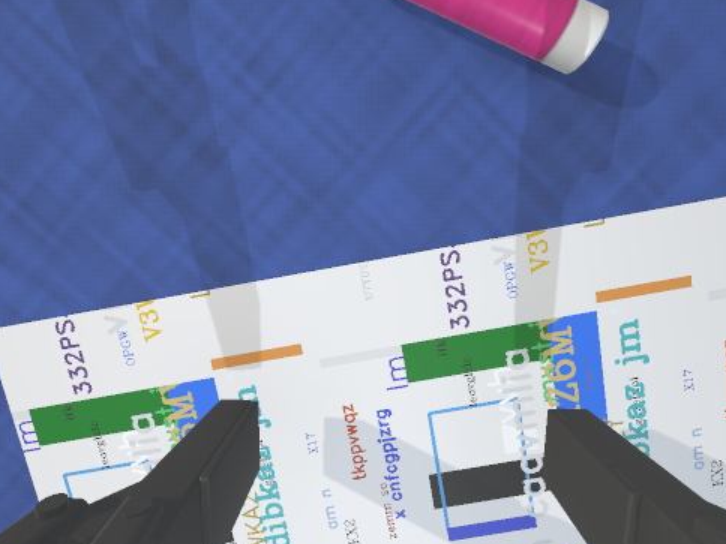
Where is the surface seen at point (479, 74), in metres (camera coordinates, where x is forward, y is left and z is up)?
(0.119, -0.036, 0.062)

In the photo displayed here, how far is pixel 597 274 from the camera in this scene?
0.416 ft

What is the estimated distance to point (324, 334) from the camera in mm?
127

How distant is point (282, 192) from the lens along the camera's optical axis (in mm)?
122

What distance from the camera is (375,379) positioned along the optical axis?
129 millimetres

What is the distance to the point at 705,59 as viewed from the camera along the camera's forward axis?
12.0 centimetres

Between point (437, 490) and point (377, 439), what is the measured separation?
0.096 feet

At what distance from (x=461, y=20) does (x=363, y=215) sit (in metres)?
0.06

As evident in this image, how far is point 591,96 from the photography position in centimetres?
12.1

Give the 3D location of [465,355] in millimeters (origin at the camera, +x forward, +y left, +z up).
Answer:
(129, -35, -29)

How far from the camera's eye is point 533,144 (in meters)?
0.12

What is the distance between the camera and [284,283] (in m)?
0.12

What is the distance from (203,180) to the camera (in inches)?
4.78

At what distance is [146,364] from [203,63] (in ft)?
0.33

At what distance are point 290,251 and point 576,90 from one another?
0.344 feet

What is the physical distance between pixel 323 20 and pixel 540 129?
0.251 ft

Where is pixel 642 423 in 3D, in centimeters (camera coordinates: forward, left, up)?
(13.3, -9.8, -5.4)

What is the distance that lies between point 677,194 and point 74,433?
222 mm
